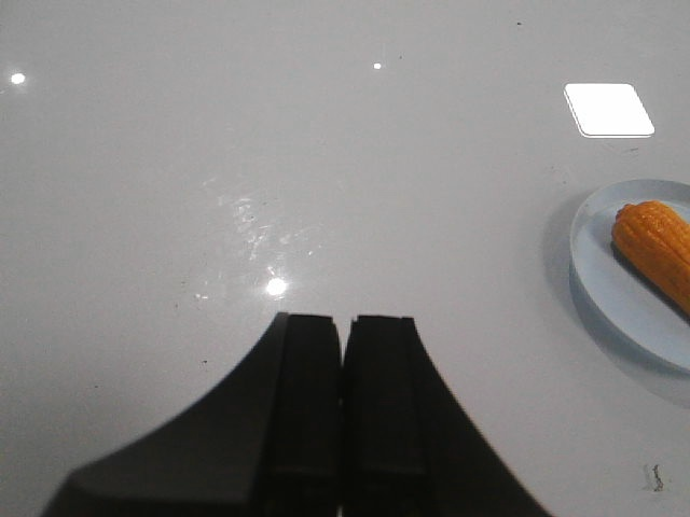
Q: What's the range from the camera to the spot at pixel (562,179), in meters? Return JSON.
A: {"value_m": 0.501}
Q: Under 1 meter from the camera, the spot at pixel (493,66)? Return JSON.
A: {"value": true}
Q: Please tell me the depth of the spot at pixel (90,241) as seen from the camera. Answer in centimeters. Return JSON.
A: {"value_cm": 43.4}
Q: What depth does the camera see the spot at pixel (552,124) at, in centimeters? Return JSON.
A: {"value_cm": 54.4}
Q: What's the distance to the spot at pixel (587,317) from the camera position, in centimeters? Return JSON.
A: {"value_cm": 41.5}
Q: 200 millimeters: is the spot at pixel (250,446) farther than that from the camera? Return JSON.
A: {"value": false}
